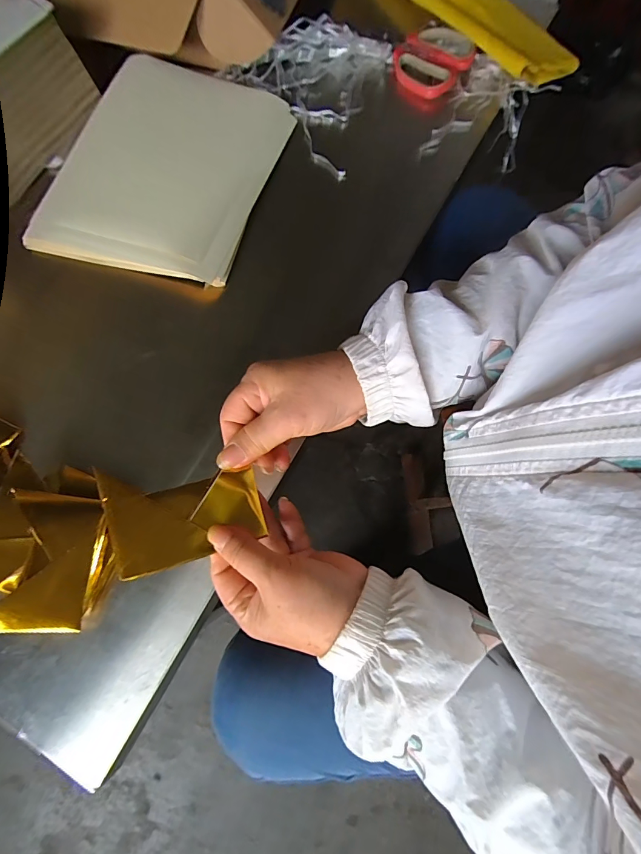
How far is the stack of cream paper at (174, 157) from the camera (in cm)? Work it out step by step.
Opposite edges: (210, 76), (122, 270)
Actual size: about 22.2 cm
Apparent size = sqrt((210 - 122)^2 + (270 - 76)^2) = 213 px
Focal length: about 380 px
Depth = focal length * actual size / apparent size = 380 * 22.2 / 213 = 39.6 cm
